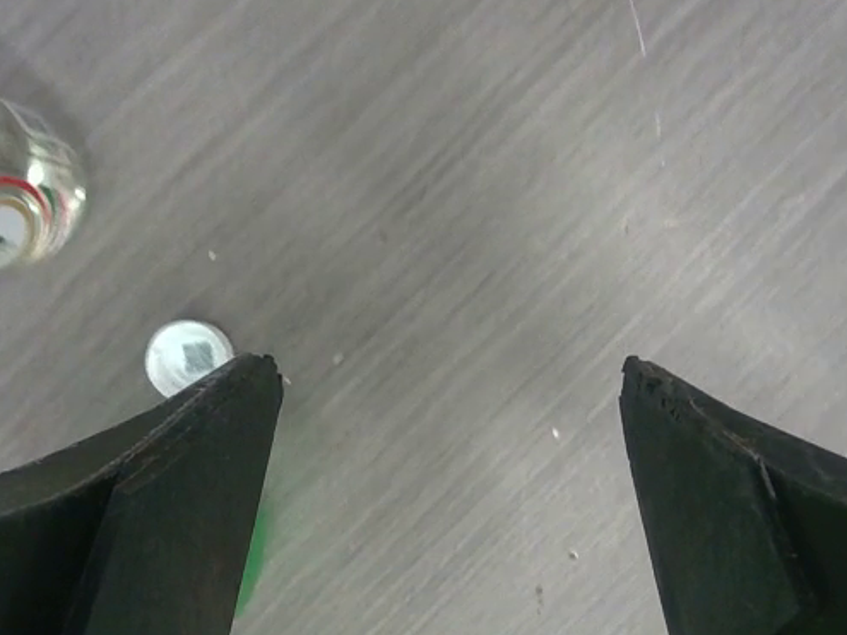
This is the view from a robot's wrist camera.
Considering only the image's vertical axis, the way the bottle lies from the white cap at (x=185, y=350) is up.
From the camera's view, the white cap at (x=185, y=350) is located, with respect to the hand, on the left.
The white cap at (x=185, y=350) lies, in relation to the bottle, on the right side of it in the image.
